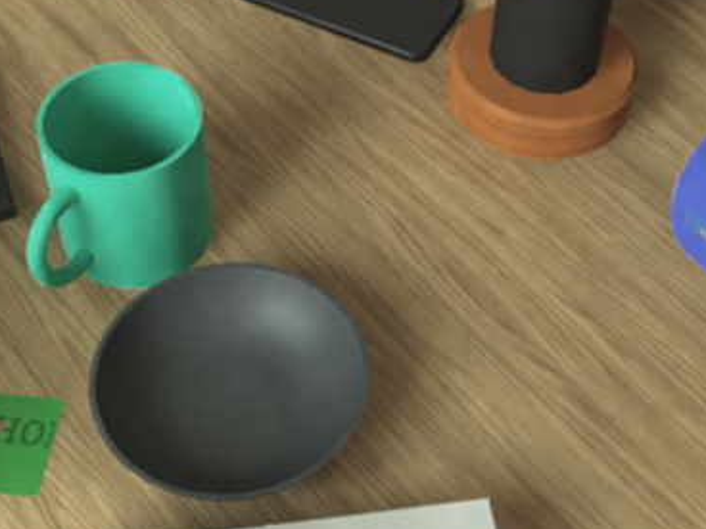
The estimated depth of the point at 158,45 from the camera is 82cm.
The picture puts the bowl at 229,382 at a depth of 66cm.
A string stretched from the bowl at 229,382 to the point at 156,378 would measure 4cm.
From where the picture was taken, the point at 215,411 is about 65cm away.
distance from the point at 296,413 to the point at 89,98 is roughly 20cm
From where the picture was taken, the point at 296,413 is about 65cm away.
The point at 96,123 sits 71cm from the camera.
